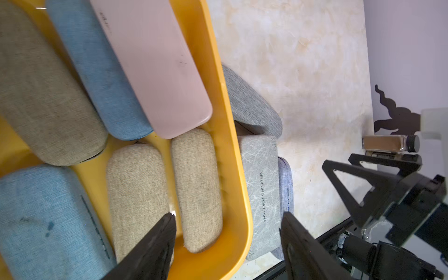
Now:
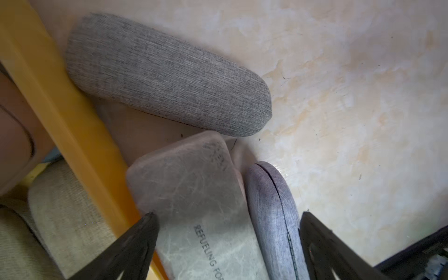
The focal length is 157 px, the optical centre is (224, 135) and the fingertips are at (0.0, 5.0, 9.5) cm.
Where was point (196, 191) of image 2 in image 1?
[264, 156]
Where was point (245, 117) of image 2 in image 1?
[273, 131]
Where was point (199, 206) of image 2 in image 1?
[263, 163]
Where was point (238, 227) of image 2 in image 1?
[275, 179]
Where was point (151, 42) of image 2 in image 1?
[244, 86]
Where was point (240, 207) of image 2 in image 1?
[277, 169]
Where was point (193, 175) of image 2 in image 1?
[265, 148]
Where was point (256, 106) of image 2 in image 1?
[277, 127]
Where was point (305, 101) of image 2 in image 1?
[290, 132]
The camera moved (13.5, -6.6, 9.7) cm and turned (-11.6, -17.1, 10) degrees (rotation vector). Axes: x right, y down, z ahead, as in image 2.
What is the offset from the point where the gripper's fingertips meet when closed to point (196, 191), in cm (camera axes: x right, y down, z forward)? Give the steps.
Same point in image 1: (264, 156)
Lens distortion: small
Without the rotation = (264, 156) rotated by (11.6, 17.1, -10) degrees = (320, 112)
Parallax in x = 320 − 196 = 124 px
Pixels from centre = 320 − 224 = 96 px
Depth = (focal length × move right − pixels from centre × move ahead) / parallax = (157 × 13.5 − 96 × 9.7) / 124 = (2119.5 − 931.2) / 124 = 1188.3 / 124 = 9.6 cm
Right of the camera ≈ -1.8 cm
Down from the camera ≈ 3.2 cm
Offset = (right, down, depth) − fingertips = (-1.8, 3.2, 9.6) − (0.0, 5.0, 9.5) = (-1.8, -1.8, 0.1) cm
Between the fingers? maybe
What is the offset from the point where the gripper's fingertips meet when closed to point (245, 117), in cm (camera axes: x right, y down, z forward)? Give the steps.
Same point in image 1: (273, 131)
Lens distortion: small
Without the rotation = (273, 131) rotated by (11.6, 17.1, -10) degrees = (330, 80)
Parallax in x = 330 − 245 = 85 px
Pixels from centre = 330 − 224 = 106 px
Depth = (focal length × move right − pixels from centre × move ahead) / parallax = (157 × 13.5 − 106 × 9.7) / 85 = (2119.5 − 1028.2) / 85 = 1091.3 / 85 = 12.8 cm
Right of the camera ≈ 1.7 cm
Down from the camera ≈ -1.3 cm
Offset = (right, down, depth) − fingertips = (1.7, -1.3, 12.8) − (0.0, 5.0, 9.5) = (1.7, -6.3, 3.3) cm
Between the fingers? no
